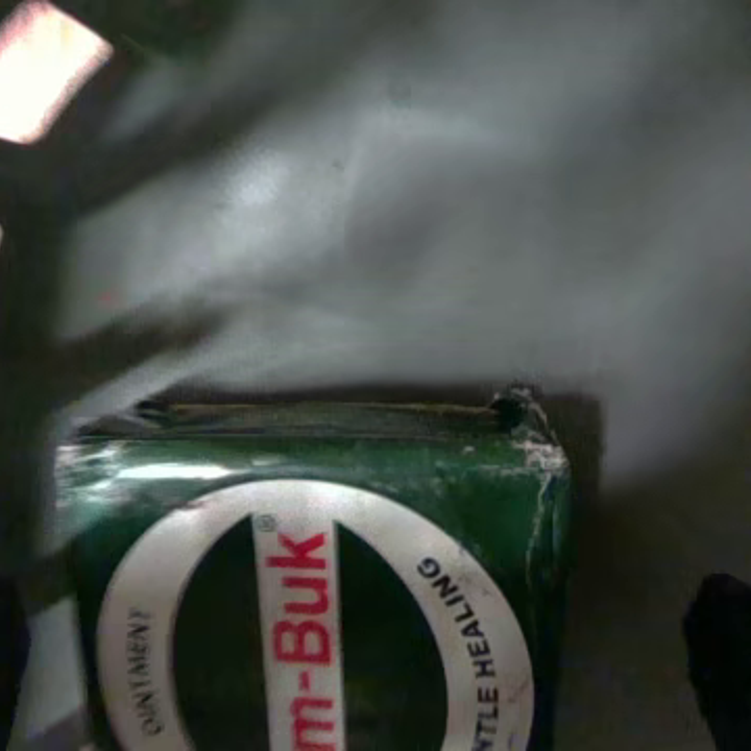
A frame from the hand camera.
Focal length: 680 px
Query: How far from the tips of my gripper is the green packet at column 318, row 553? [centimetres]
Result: 2.0
